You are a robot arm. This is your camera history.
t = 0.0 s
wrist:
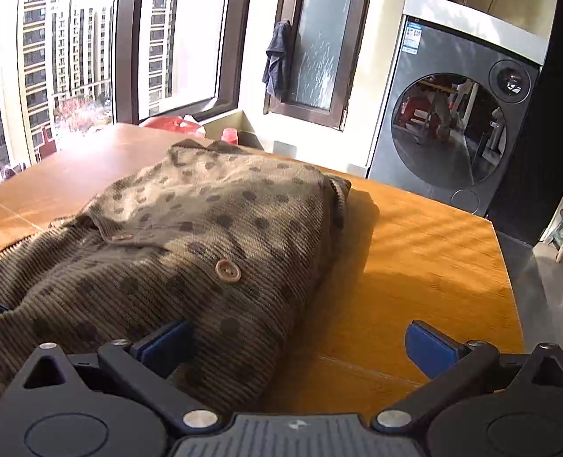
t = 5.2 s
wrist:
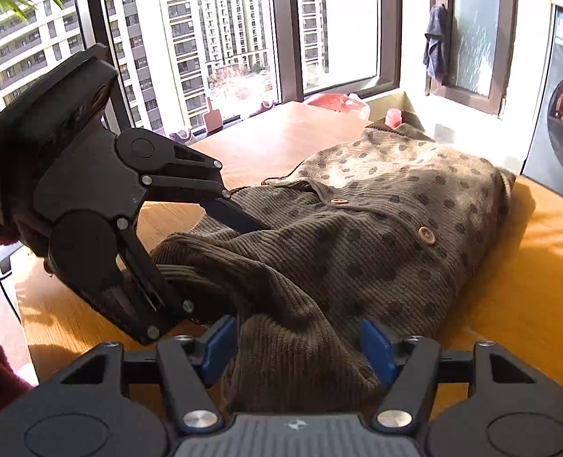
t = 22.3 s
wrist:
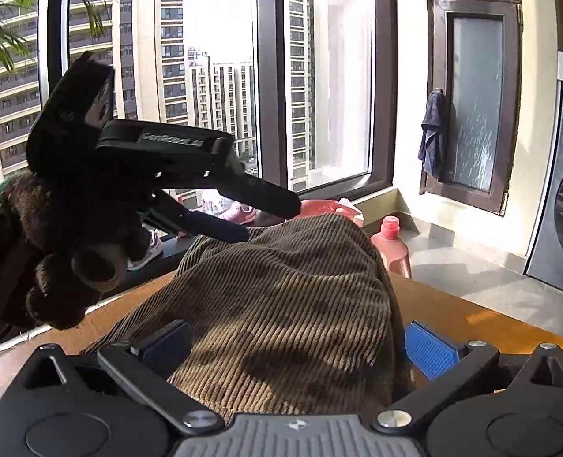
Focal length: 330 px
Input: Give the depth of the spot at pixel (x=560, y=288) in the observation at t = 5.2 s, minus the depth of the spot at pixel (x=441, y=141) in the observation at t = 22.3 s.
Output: -3.7 ft
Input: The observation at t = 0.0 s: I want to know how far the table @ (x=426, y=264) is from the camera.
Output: roughly 0.9 ft
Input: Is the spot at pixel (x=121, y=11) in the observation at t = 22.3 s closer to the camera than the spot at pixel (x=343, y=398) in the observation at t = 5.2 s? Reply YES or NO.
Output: NO
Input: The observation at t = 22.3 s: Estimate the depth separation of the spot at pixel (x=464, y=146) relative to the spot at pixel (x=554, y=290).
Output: roughly 0.9 ft
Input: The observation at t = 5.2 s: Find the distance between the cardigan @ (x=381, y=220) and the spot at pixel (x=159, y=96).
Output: roughly 3.3 ft
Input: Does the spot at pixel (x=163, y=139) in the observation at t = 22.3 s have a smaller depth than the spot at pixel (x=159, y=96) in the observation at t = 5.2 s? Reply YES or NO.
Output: YES
